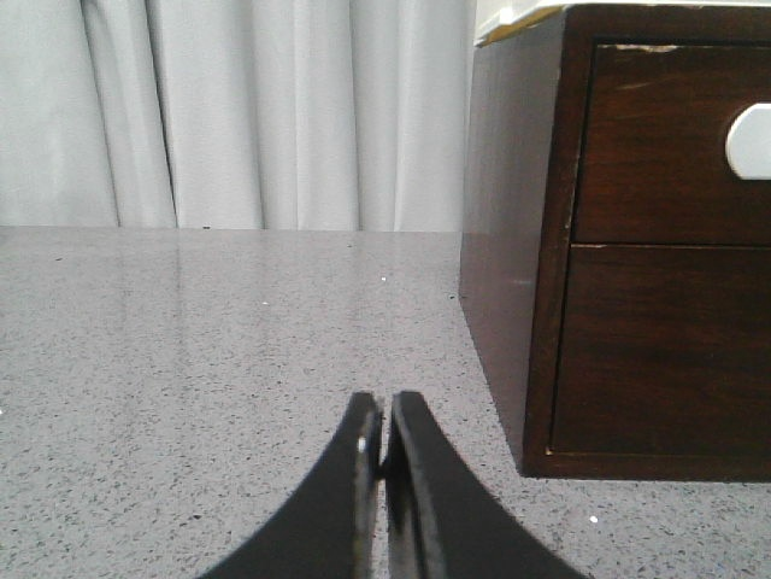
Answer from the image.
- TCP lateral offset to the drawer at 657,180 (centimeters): right: 11.3
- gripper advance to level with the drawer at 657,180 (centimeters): 14.3
